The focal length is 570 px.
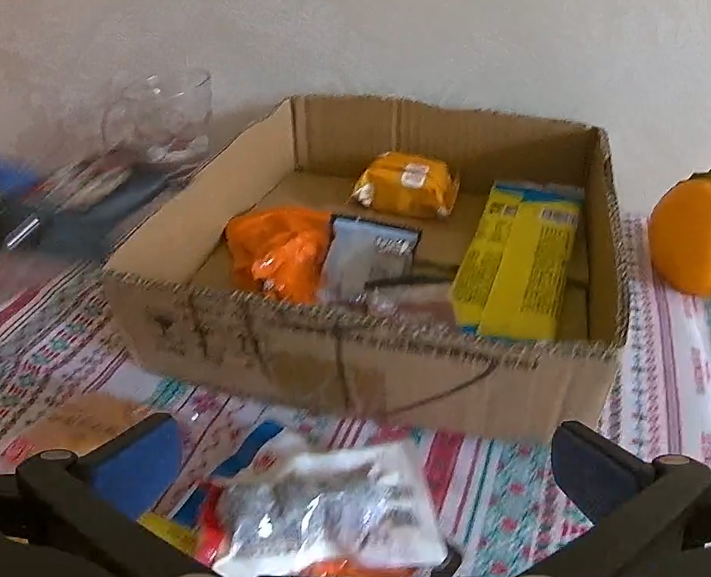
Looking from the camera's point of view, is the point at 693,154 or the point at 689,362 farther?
the point at 693,154

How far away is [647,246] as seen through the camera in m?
0.407

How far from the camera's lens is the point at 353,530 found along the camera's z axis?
209 mm

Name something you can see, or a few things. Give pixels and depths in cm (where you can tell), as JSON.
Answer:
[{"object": "clear snack packet", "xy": [326, 500]}, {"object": "clear glass", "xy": [163, 121]}, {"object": "orange fruit", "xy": [702, 238], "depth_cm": 32.8}]

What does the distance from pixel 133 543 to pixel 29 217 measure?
10.1 centimetres

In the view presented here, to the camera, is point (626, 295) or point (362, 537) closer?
point (362, 537)

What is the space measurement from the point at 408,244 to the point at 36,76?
0.490m

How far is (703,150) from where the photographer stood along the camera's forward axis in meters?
0.389

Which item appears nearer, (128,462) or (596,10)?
(128,462)

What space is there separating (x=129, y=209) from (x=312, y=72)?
32.6 centimetres

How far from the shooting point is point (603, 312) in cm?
26.4

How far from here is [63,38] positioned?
20.24 inches

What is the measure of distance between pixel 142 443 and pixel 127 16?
1.655ft

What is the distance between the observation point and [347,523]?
0.690 feet

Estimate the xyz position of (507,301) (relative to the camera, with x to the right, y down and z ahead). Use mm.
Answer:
(83, 7, 310)

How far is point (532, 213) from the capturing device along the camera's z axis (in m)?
0.372

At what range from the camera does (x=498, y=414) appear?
24.6 cm

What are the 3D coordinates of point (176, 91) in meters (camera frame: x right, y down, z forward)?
(-0.151, -0.166, 0.451)
